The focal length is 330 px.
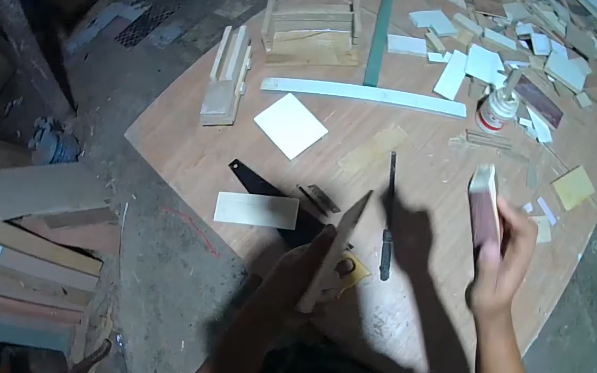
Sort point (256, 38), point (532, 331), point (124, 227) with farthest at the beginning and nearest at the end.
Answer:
1. point (124, 227)
2. point (256, 38)
3. point (532, 331)

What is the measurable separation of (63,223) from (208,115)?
1.250 m

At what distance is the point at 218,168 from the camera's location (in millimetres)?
802

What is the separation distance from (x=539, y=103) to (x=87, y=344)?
7.363 ft

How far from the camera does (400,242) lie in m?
0.715

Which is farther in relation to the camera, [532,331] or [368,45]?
[368,45]

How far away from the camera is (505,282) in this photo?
0.262 meters

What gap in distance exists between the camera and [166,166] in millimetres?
828

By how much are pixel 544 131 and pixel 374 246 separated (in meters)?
0.641

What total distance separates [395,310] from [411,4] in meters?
0.949

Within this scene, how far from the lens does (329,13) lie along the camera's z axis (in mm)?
848

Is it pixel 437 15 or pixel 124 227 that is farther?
pixel 124 227

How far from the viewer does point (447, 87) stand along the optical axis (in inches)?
32.12

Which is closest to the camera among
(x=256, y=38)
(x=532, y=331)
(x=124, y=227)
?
(x=532, y=331)

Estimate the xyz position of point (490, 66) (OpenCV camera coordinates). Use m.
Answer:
(0.565, -0.393, 0.830)

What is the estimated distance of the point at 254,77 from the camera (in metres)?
0.871

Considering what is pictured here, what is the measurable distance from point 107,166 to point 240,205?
4.512 ft

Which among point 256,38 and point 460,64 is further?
point 256,38

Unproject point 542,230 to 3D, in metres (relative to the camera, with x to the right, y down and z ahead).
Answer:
(0.643, 0.089, 0.688)

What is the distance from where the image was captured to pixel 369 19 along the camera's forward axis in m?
0.933

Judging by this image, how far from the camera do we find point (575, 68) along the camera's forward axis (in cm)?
82.2

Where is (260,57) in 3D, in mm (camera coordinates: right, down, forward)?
(-111, -375, 890)

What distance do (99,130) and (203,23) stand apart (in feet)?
3.208
